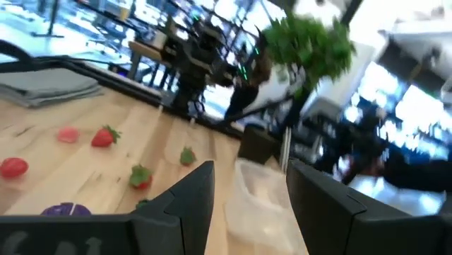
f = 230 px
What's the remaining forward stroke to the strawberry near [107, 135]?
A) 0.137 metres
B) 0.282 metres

B)

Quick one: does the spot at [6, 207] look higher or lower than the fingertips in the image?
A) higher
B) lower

B)

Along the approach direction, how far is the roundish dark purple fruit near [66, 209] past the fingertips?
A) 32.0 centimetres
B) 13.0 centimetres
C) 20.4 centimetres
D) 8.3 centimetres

D)

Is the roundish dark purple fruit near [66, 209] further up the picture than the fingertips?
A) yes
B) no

B)

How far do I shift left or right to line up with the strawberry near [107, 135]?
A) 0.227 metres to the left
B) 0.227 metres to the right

A)

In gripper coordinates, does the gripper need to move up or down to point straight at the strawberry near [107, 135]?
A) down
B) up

A)

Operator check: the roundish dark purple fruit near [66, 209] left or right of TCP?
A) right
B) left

B)

